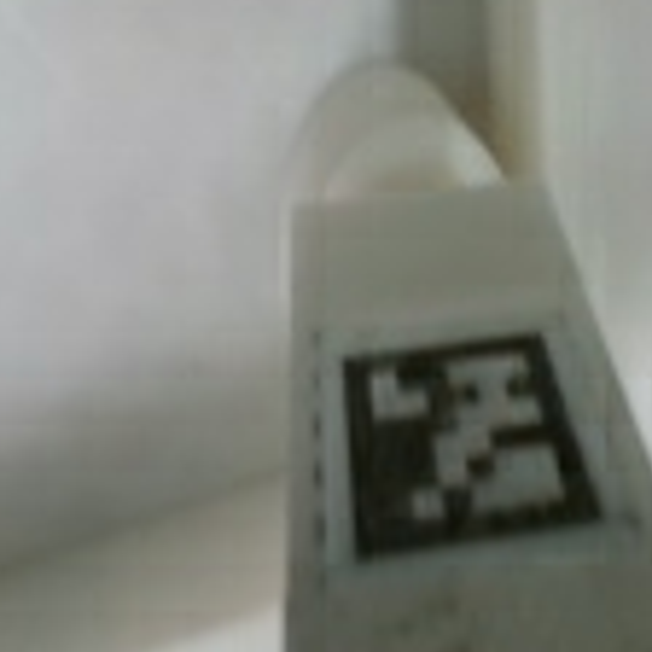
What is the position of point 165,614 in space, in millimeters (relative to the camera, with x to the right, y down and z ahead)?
(-22, 22, 132)

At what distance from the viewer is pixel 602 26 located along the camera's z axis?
0.392ft

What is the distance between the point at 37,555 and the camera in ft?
0.479

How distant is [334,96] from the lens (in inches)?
5.56

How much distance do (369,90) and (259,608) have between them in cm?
4.6

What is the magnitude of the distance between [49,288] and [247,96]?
0.033 meters

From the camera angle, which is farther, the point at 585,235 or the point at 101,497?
the point at 101,497

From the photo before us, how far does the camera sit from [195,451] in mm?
147

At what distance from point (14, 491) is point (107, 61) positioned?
3.9cm

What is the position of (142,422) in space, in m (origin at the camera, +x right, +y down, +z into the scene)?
(-0.028, 0.008, 0.145)

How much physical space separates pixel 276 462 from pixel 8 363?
0.132ft

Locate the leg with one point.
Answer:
(468, 451)

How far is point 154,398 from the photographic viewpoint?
14.5 cm

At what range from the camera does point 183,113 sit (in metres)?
0.138

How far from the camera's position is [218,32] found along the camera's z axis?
0.137 metres

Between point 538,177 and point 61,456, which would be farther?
point 61,456

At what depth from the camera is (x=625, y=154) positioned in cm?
12.3
